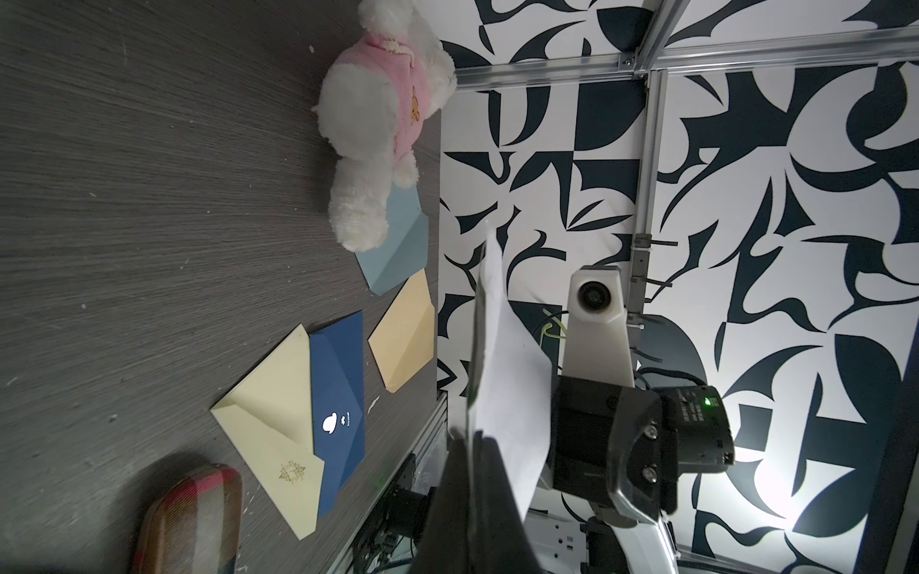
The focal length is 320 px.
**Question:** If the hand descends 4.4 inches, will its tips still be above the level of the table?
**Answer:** yes

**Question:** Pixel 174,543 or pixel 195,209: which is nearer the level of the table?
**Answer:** pixel 195,209

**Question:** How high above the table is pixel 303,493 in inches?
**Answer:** 0.7

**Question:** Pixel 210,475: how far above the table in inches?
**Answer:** 1.0

